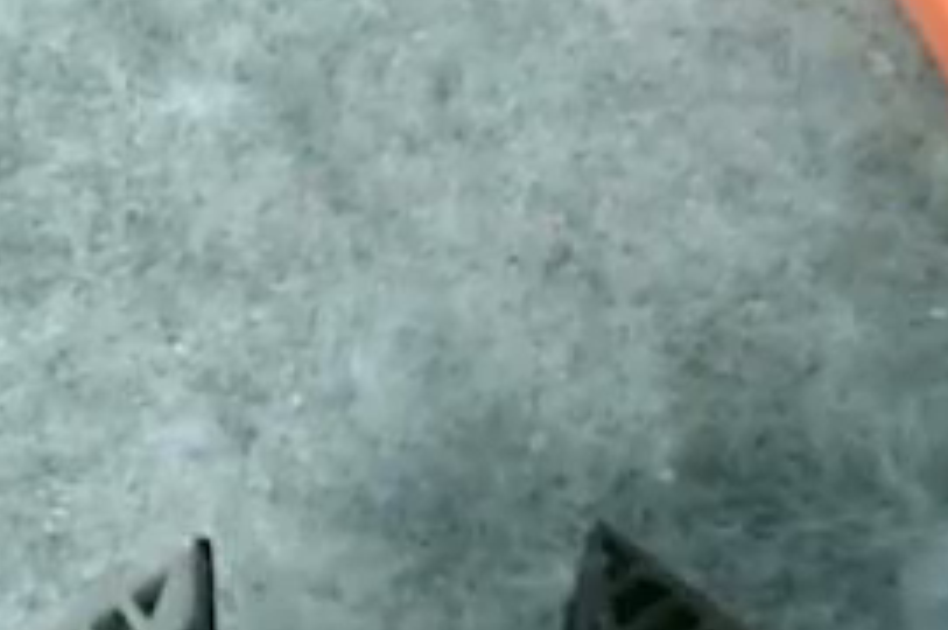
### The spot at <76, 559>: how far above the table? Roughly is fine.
about 0 inches

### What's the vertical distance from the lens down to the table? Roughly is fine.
about 6 inches

